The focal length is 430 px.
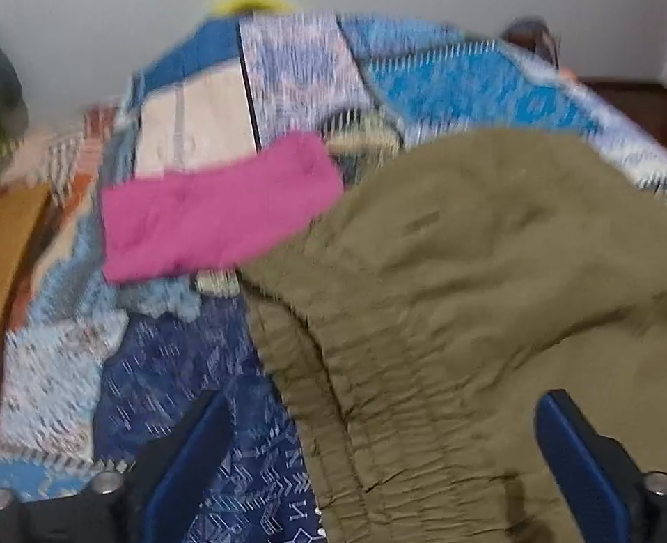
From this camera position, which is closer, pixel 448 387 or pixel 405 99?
pixel 448 387

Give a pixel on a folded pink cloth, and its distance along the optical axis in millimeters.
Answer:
(215,208), 445 millimeters

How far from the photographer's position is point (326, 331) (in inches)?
7.58

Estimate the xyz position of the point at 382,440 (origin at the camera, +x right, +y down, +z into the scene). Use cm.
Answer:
(1.9, 6.8, 16.3)

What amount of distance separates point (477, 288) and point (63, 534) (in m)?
0.194

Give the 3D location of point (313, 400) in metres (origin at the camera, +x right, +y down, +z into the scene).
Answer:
(-0.010, 0.058, 0.187)

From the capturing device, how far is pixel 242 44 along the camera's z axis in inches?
23.83

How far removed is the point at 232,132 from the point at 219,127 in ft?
0.077

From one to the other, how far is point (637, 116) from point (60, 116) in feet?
7.709

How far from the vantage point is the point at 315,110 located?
0.523 m

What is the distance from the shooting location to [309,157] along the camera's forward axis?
0.461 meters

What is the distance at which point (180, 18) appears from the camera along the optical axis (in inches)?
46.19

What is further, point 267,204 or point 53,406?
point 267,204

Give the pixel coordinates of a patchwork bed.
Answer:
[215, 459]

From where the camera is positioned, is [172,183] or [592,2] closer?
[172,183]

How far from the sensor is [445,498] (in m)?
0.141

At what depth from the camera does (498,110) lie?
0.450m

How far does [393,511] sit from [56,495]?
24.0 cm

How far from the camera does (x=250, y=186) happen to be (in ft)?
1.511

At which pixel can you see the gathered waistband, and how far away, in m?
[382,431], 0.166 m
